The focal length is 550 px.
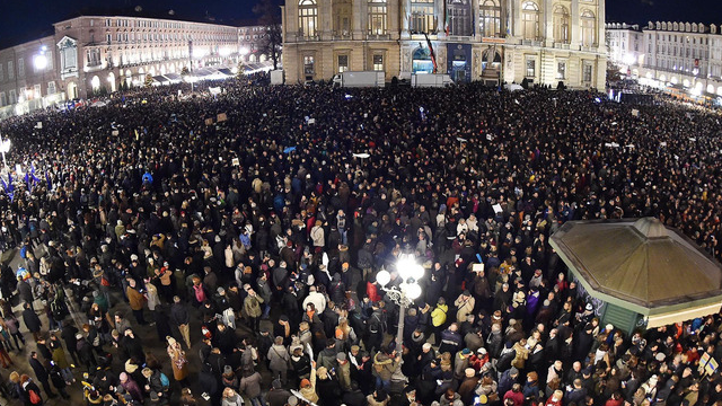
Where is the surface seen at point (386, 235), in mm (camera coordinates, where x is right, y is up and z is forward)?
(565, -698, 12295)

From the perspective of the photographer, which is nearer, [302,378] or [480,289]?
[302,378]

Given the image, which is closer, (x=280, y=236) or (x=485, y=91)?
(x=280, y=236)

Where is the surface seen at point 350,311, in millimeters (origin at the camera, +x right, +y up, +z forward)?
(-186, -1843, 9502)

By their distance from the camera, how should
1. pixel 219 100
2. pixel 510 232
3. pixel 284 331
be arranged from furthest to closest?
pixel 219 100 → pixel 510 232 → pixel 284 331

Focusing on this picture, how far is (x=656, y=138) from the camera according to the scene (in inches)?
854

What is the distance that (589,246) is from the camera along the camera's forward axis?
10.3m

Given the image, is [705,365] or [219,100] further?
[219,100]

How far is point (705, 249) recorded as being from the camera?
11.5 m

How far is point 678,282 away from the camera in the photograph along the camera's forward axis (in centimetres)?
927

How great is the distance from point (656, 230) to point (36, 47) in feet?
157

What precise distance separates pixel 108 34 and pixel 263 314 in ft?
193

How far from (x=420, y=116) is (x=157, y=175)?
1171 cm

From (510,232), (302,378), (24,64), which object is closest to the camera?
(302,378)

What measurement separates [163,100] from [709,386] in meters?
29.9

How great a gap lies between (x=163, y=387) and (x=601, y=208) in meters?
11.0

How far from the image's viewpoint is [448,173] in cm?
1623

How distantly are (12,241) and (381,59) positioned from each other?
33.3 metres

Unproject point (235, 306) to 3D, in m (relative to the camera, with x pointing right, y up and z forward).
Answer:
(-2.27, -1.84, 9.97)

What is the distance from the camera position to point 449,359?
7.88 meters

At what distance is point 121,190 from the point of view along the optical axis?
48.6 feet

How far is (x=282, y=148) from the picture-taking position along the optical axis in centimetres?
1893

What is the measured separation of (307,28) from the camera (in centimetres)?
4298
